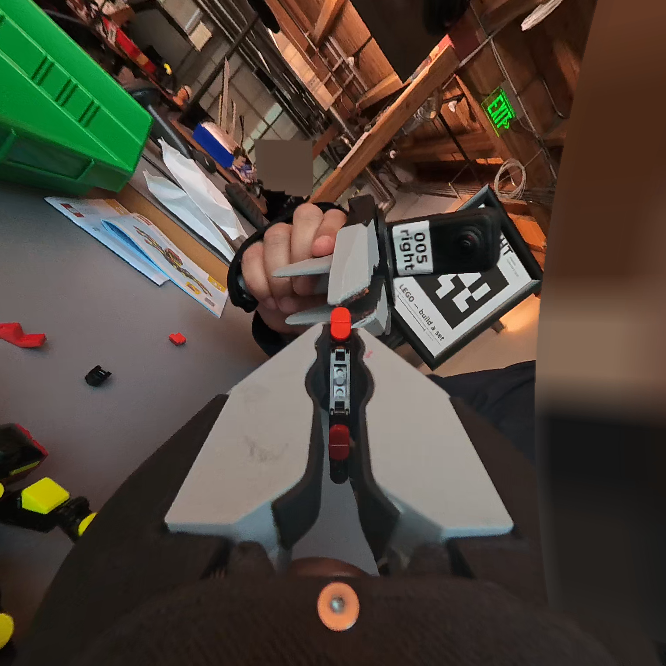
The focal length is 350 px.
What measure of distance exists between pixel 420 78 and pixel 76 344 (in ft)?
13.53

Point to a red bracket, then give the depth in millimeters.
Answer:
(17, 334), 169 millimeters

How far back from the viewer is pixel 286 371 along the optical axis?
104mm

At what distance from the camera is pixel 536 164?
3887mm

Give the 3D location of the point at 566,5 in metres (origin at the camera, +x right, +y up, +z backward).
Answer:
(1.823, 2.515, -2.919)

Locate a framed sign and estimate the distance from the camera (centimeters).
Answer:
[467,291], 75.7 centimeters

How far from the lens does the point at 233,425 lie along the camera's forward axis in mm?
84

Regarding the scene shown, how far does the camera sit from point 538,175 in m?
3.94

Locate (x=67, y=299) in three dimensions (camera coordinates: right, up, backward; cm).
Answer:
(-16.3, 1.8, -22.3)

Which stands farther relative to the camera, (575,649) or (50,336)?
(50,336)

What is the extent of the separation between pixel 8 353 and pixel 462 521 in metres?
0.20

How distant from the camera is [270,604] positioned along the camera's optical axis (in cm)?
4.7

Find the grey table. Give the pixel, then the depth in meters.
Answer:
[36,268], 0.224 meters

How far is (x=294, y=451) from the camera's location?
76 mm

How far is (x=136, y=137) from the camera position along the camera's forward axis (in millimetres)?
361

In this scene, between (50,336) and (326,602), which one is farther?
(50,336)

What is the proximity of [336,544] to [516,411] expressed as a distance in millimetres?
235

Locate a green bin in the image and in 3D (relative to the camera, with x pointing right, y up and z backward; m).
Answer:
(12, 92), at (-0.285, 0.212, -0.343)

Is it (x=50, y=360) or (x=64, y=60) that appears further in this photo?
(x=64, y=60)

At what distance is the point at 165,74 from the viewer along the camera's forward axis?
4972 mm

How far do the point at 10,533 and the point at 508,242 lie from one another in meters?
0.81
